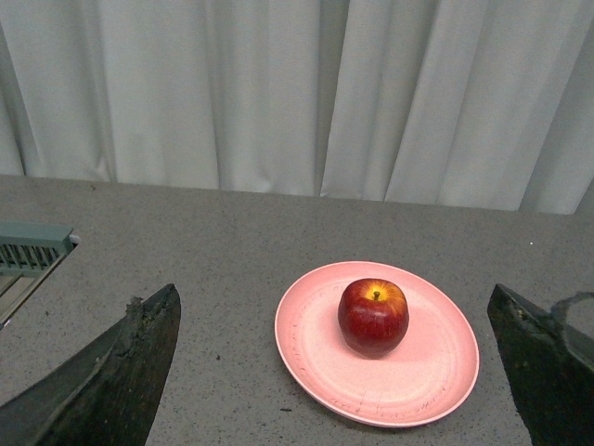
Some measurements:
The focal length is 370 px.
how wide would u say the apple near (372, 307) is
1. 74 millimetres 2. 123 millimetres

1

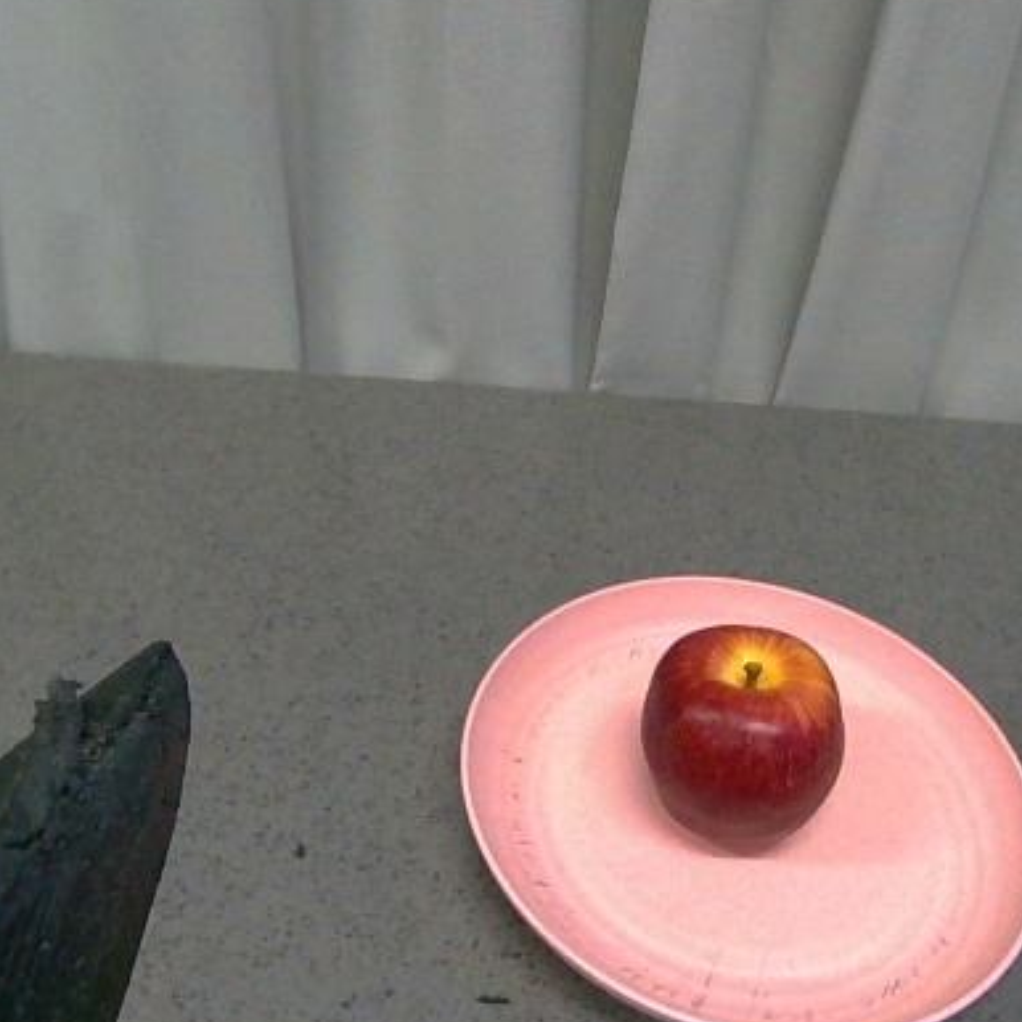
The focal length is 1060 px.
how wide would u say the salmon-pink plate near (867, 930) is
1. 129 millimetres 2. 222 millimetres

2

